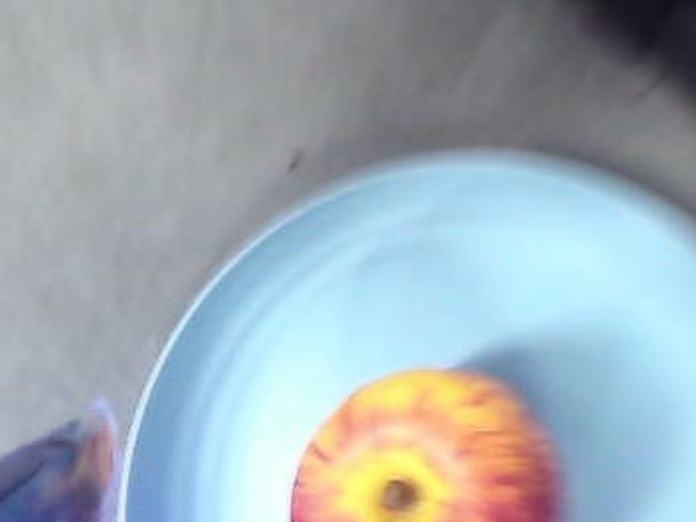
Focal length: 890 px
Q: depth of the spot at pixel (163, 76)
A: It's roughly 12.6 inches from the lens.
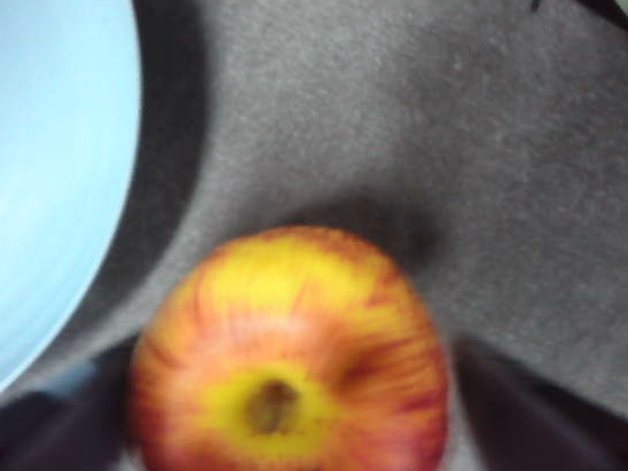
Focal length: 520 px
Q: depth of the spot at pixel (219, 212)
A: It's roughly 6.1 inches from the lens.
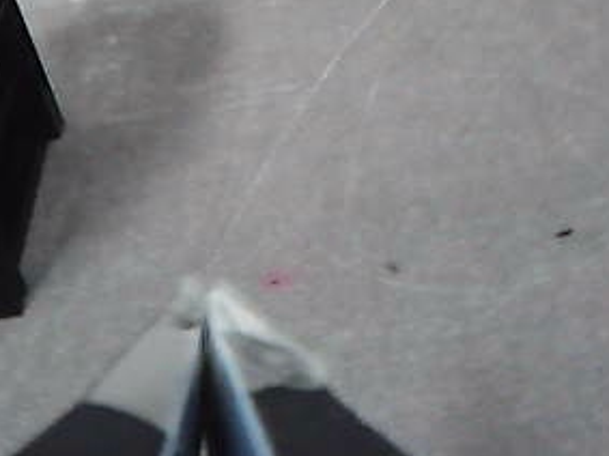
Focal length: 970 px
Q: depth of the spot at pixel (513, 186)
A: It's roughly 12.9 inches from the lens.
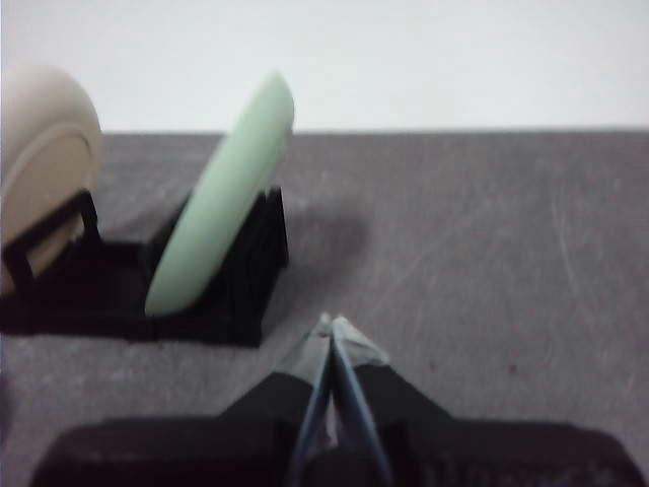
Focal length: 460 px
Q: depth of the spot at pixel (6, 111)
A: It's roughly 11.2 inches from the lens.
